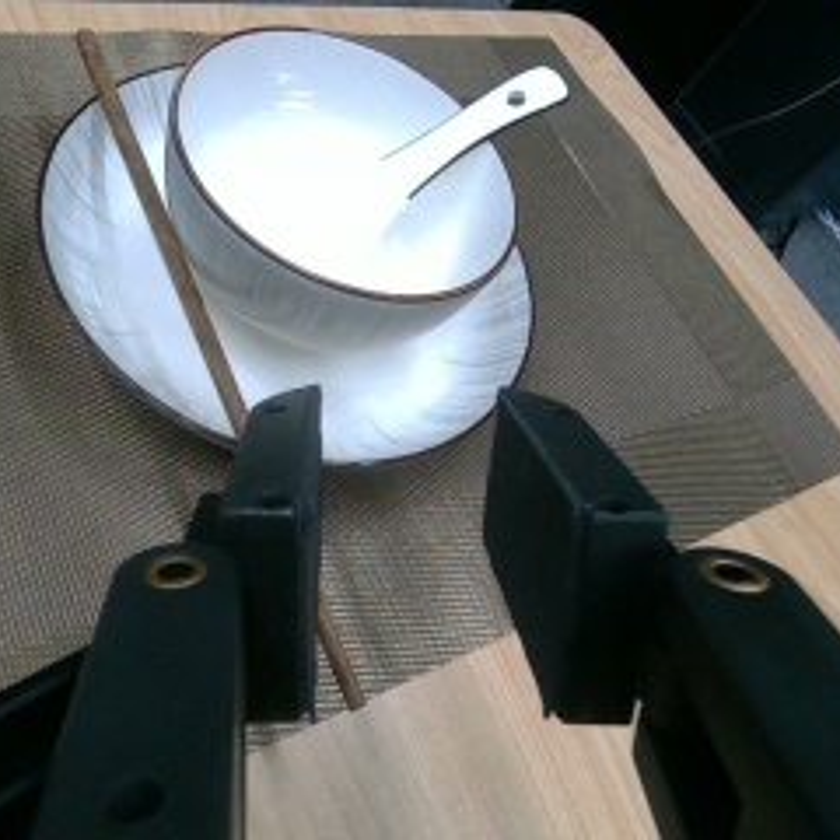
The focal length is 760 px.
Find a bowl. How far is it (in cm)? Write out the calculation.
Pixel: (292, 106)
Edges: (166, 190), (509, 190)
Size in the image = 509 - 166 = 343 px
Real size ~ 11.4 cm
Depth = focal length * real size / size in the image = 760 * 11.4 / 343 = 25.3 cm
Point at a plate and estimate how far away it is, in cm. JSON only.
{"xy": [411, 393], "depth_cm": 27.9}
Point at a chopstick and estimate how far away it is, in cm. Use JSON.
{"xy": [222, 365], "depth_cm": 22.6}
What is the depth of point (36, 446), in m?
0.236
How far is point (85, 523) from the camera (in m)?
0.229
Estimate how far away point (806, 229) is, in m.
1.637
